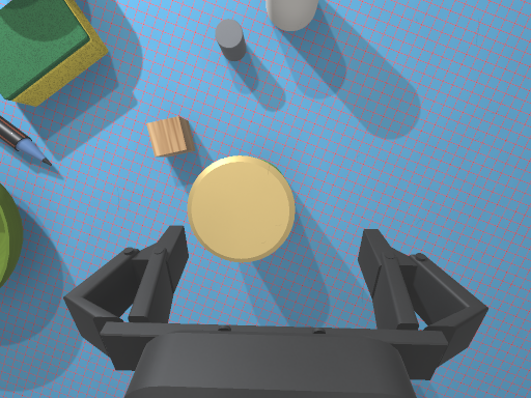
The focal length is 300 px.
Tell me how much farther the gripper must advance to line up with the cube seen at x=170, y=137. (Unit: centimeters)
12.3 cm.
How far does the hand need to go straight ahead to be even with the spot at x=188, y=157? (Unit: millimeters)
145 mm.
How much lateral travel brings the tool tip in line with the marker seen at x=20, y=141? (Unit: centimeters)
25.1 cm to the left.
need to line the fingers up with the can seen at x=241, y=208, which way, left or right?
Left.
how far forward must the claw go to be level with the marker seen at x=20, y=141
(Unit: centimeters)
13.6 cm.
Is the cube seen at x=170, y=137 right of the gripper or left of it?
Left.
